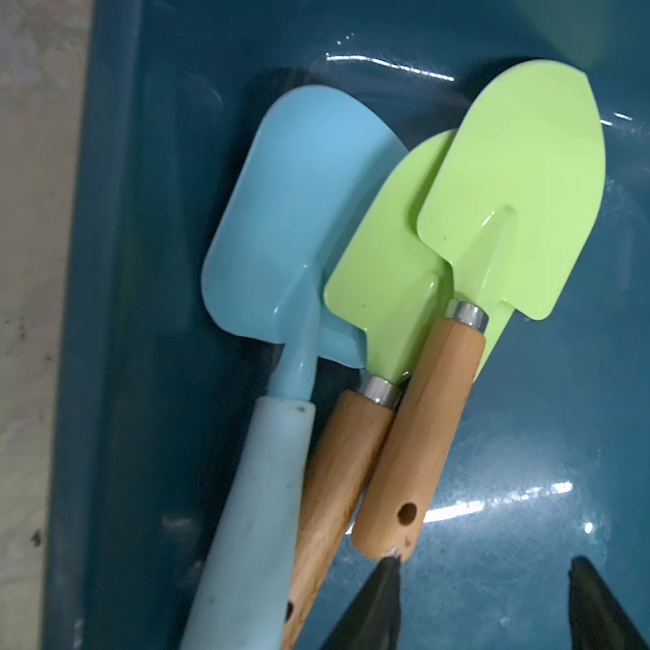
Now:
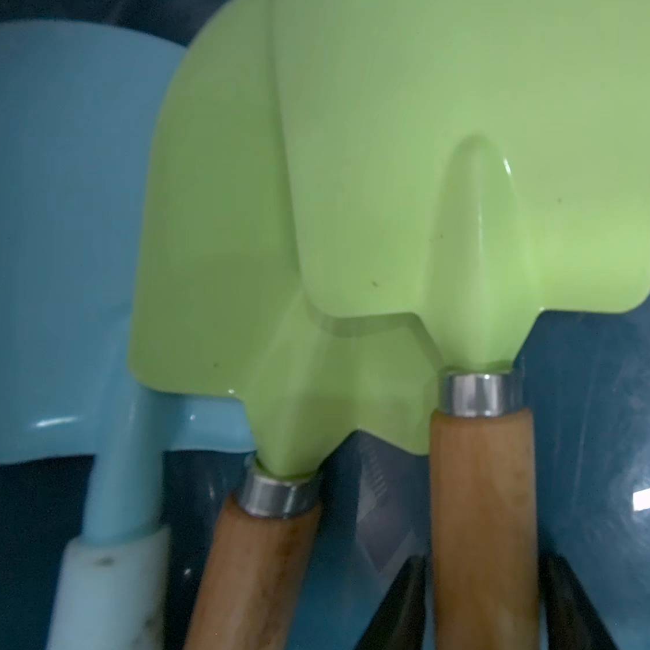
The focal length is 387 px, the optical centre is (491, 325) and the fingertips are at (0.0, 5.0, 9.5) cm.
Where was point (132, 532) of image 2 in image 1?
[306, 397]
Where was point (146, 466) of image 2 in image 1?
[316, 358]
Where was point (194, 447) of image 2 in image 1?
[325, 358]
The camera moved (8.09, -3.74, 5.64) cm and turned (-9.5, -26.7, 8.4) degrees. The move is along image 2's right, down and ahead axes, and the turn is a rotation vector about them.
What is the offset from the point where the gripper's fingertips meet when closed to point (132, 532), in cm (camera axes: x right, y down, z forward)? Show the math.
In image 1: (306, 397)
Lens distortion: small
With the camera's turn undone = (306, 397) rotated by (9.5, 26.7, -8.4) degrees = (506, 338)
Shift in x = 506 − 132 = 374 px
Pixels from centre = 506 − 491 = 15 px
Depth = (focal length × move right − pixels from centre × move ahead) ÷ shift = (387 × 8.09 − 15 × 5.64) ÷ 374 = (3130.83 − 84.6) ÷ 374 = 3046.23 ÷ 374 = 8.1 cm
Right of the camera ≈ -7.5 cm
Down from the camera ≈ 4.1 cm
Offset = (right, down, depth) − fingertips = (-7.5, 4.1, 8.1) − (0.0, 5.0, 9.5) = (-7.5, -0.9, -1.4) cm
Would the fingertips close on that exact spot? no
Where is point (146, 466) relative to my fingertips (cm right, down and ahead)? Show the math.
In image 1: (316, 358)
Lens distortion: small
With the camera's turn undone = (316, 358) rotated by (9.5, 26.7, -8.4) degrees = (508, 303)
Shift in x = 508 − 146 = 362 px
Pixels from centre = 508 − 491 = 17 px
Depth = (focal length × move right − pixels from centre × move ahead) ÷ shift = (387 × 8.09 − 17 × 5.64) ÷ 362 = (3130.83 − 95.88) ÷ 362 = 3034.95 ÷ 362 = 8.4 cm
Right of the camera ≈ -7.5 cm
Down from the camera ≈ 2.9 cm
Offset = (right, down, depth) − fingertips = (-7.5, 2.9, 8.4) − (0.0, 5.0, 9.5) = (-7.5, -2.1, -1.1) cm
Would the fingertips close on that exact spot? no
